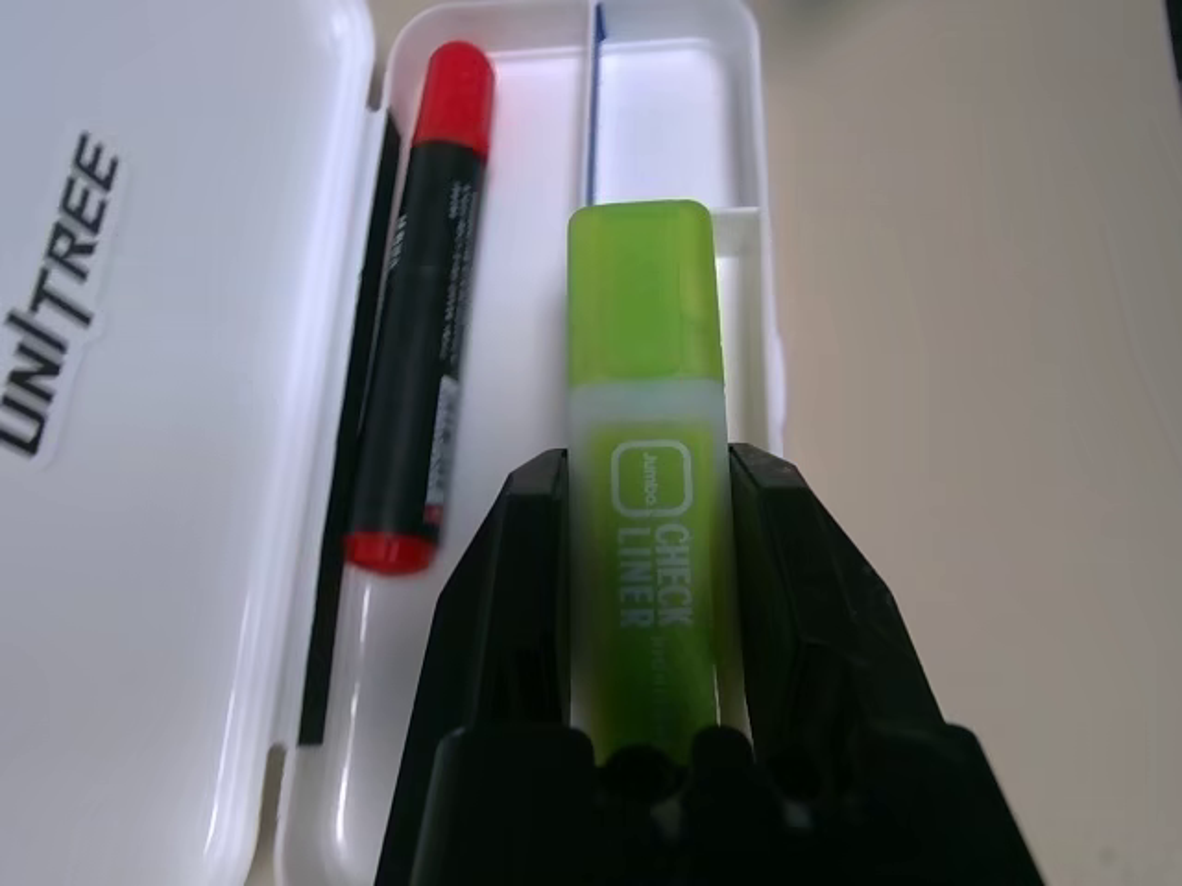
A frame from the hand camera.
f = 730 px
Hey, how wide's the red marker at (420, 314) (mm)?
About 17 mm, judging by the image.
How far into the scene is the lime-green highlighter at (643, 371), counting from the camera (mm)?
Roughly 110 mm.
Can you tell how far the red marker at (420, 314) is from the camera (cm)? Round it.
The red marker at (420, 314) sits about 15 cm away.
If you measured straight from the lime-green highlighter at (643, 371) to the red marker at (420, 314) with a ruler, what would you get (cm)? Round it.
Estimated: 6 cm.
